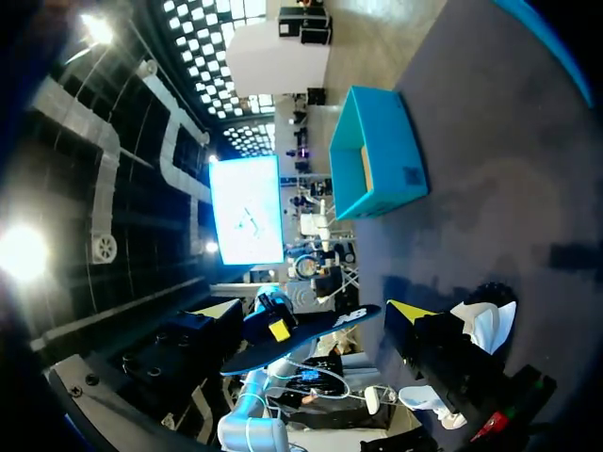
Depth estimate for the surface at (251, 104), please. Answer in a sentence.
The estimated depth of the surface at (251, 104) from the camera is 5727 millimeters.
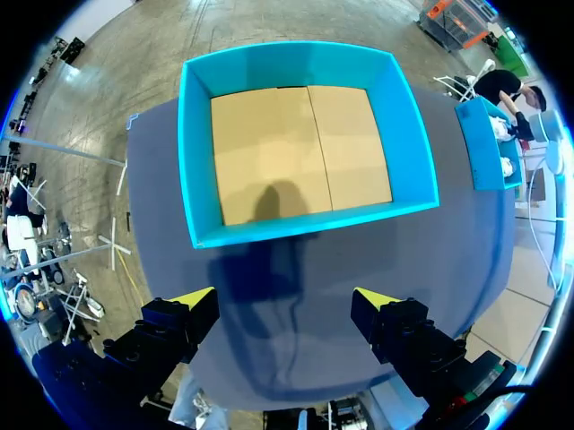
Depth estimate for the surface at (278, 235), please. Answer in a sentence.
The estimated depth of the surface at (278, 235) from the camera is 221 millimeters.
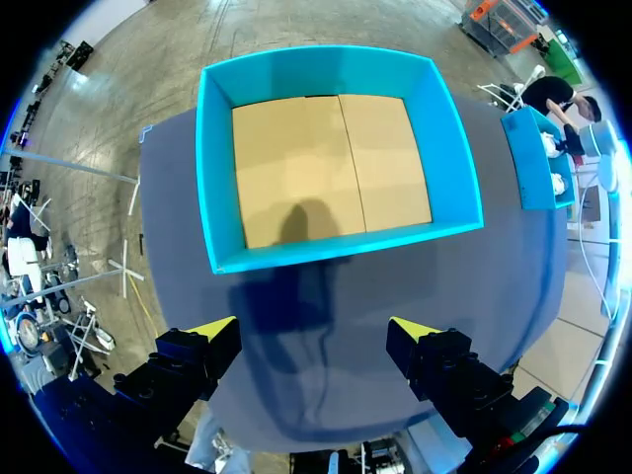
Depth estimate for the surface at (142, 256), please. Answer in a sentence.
The estimated depth of the surface at (142, 256) from the camera is 1091 millimeters.
